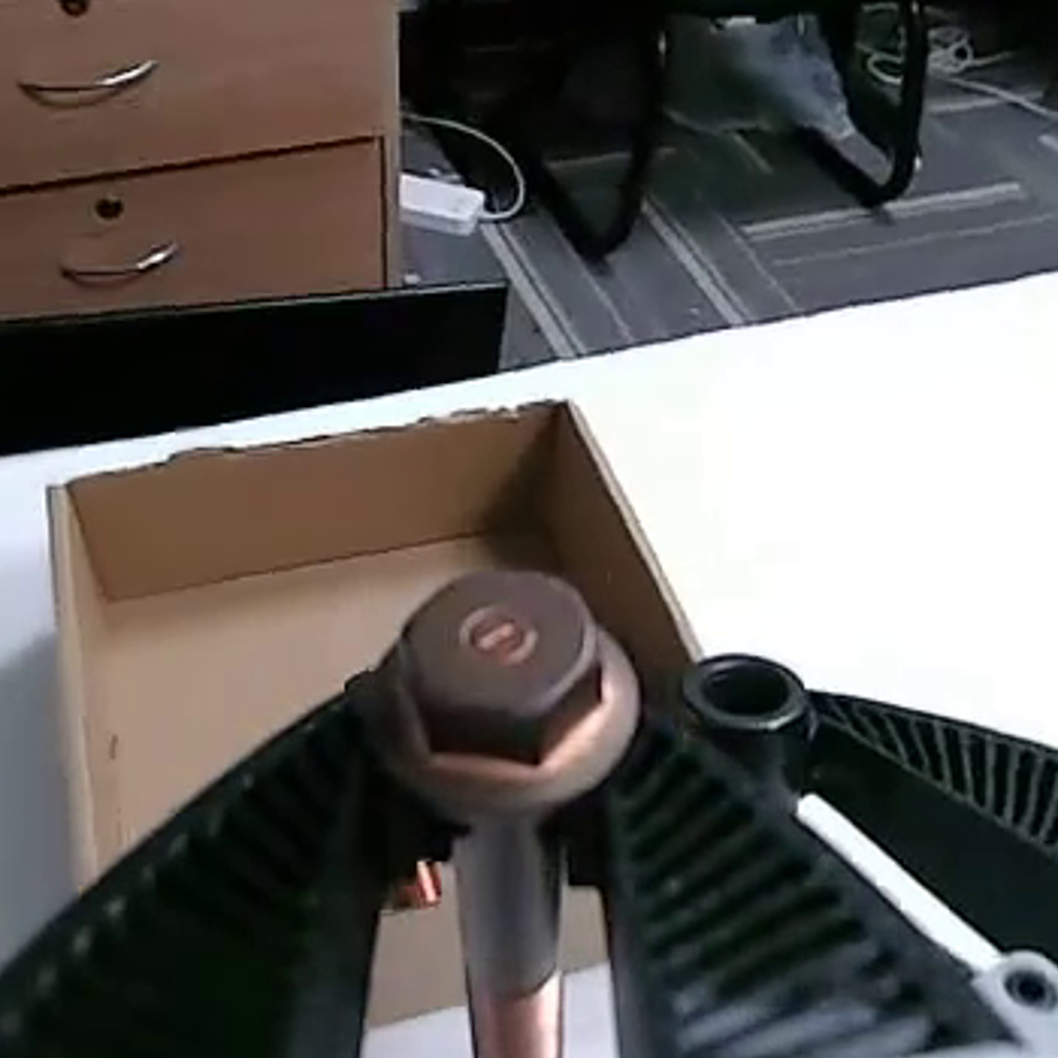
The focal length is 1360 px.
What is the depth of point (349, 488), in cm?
41.4
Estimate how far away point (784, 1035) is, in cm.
8.5
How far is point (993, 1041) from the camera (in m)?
0.084
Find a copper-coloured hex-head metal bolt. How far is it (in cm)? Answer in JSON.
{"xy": [506, 708], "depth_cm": 10.9}
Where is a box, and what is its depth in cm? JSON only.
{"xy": [231, 581], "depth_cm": 42.1}
